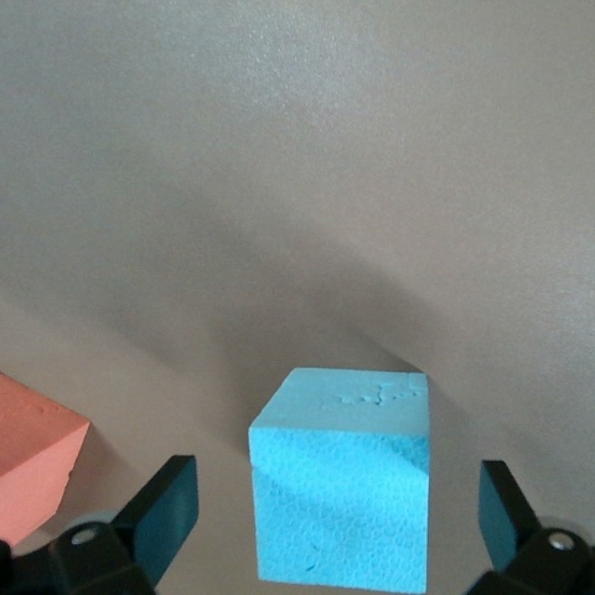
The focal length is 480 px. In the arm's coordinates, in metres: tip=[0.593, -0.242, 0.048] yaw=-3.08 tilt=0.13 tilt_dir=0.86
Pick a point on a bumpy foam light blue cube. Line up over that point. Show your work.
Bumpy foam light blue cube: pixel (339, 440)
Spot straight below the gripper: (339, 484)
Gap right in the picture ≈ 0.002 m
Gap up in the picture ≈ 0.021 m
Picture right, in the arm's axes = (cos(yaw), sin(yaw)) = (cos(-3.08), sin(-3.08)) = (-0.998, -0.062)
Picture up, in the arm's axes = (-sin(yaw), cos(yaw)) = (0.062, -0.998)
Move = gap right × picture right + gap up × picture up = 0.002 × (-0.998, -0.062) + 0.021 × (0.062, -0.998) = (-0.001, -0.021) m
Target = tip + move = (0.593, -0.242) + (-0.001, -0.021) = (0.592, -0.263) m
Length of the move = √((-0.001)² + (-0.021)²) = 0.021 m
Already lined up (within 0.02 m)? 0.021 ≥ 0.02, so no
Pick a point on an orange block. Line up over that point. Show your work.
Orange block: pixel (25, 436)
Spot straight below the gripper: (339, 484)
Gap right in the picture ≈ -0.140 m
Gap up in the picture ≈ 0.001 m
Picture right, in the arm's axes = (cos(yaw), sin(yaw)) = (cos(-3.08), sin(-3.08)) = (-0.998, -0.062)
Picture up, in the arm's axes = (-sin(yaw), cos(yaw)) = (0.062, -0.998)
Move = gap right × picture right + gap up × picture up = -0.140 × (-0.998, -0.062) + 0.001 × (0.062, -0.998) = (0.140, 0.008) m
Target = tip + move = (0.593, -0.242) + (0.140, 0.008) = (0.733, -0.234) m
Length of the move = √(0.140² + 0.008²) = 0.140 m
Already lined up (within 0.02 m)? 0.140 ≥ 0.02, so no
